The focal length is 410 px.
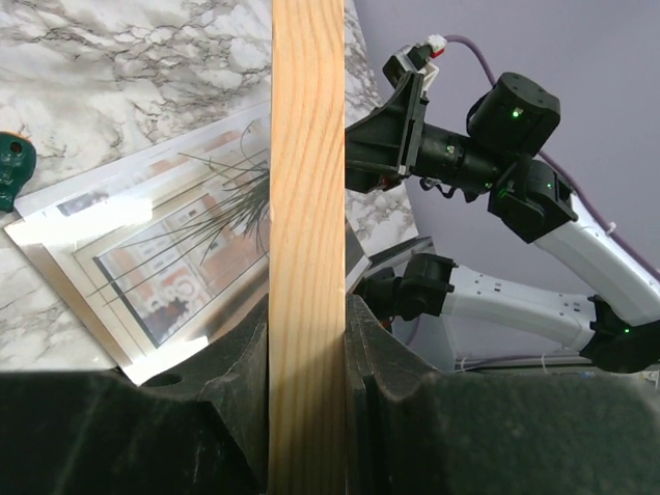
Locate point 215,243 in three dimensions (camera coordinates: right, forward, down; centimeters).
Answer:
(-12.9, 45.8, -0.5)

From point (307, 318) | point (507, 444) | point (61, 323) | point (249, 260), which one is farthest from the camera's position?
point (249, 260)

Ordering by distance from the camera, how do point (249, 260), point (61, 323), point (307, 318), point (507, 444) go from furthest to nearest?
point (249, 260), point (61, 323), point (307, 318), point (507, 444)

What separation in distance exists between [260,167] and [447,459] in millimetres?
531

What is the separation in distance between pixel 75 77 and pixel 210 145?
146mm

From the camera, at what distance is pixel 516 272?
32.92 inches

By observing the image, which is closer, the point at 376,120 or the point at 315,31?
the point at 315,31

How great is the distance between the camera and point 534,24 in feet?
2.362

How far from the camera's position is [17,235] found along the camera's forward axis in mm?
315

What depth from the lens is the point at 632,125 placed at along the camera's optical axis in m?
0.684

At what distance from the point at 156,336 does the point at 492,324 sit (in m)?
0.711

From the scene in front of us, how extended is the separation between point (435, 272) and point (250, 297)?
0.885ft

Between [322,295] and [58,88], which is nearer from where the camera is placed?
[322,295]

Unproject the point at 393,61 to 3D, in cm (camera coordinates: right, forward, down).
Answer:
(7.0, 44.3, -20.3)

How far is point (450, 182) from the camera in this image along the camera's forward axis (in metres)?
0.440

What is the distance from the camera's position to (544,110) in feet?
1.218

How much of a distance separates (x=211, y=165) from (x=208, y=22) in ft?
0.660

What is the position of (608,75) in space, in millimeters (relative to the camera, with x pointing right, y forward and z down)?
(473, 682, -293)

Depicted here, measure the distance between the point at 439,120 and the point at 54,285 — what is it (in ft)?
2.461

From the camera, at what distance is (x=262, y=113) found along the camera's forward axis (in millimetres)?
564

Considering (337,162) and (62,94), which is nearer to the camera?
(337,162)

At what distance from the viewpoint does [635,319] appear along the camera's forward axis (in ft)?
1.569

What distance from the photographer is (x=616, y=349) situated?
1.644ft
